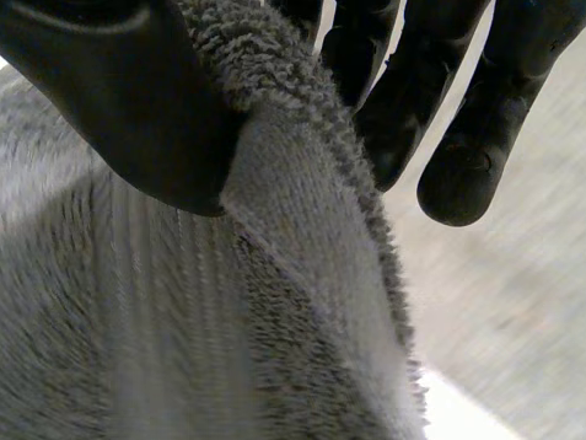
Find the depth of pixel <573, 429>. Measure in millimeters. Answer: 546 millimeters.
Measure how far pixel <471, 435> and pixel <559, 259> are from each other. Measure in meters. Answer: 0.217 meters.
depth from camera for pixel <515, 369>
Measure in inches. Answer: 22.1 inches.
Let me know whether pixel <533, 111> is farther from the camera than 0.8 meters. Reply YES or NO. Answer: NO.
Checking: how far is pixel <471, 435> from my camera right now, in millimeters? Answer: 506 millimeters.
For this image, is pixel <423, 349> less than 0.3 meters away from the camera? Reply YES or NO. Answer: NO.
